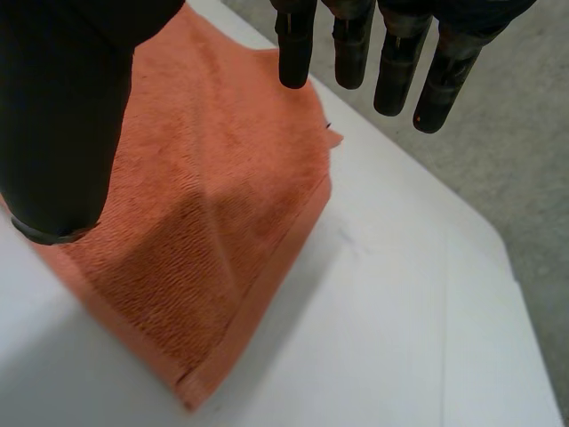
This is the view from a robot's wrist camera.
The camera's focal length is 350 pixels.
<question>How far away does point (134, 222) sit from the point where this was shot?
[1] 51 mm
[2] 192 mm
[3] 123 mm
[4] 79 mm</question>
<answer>2</answer>
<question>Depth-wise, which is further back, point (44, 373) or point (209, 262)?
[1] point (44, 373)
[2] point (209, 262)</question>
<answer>2</answer>
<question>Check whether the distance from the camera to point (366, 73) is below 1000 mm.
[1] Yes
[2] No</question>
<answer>1</answer>
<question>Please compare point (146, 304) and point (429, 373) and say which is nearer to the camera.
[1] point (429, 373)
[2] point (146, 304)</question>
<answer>2</answer>
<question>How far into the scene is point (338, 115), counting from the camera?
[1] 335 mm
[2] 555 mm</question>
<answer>2</answer>
